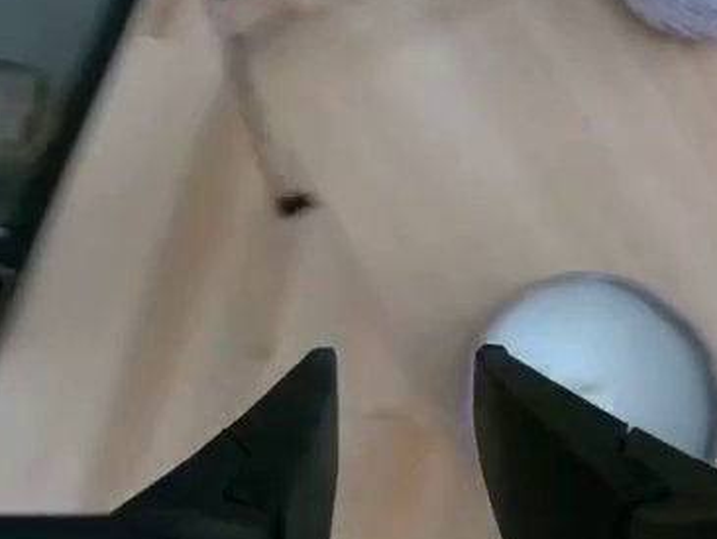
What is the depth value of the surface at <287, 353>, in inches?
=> Maybe 12.9 inches.
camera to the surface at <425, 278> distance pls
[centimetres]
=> I'd estimate 18.7 centimetres.
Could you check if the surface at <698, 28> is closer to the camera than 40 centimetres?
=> yes
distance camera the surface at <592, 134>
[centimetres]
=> Somewhere near 19.9 centimetres.
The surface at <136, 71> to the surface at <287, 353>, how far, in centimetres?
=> roughly 19.0 centimetres
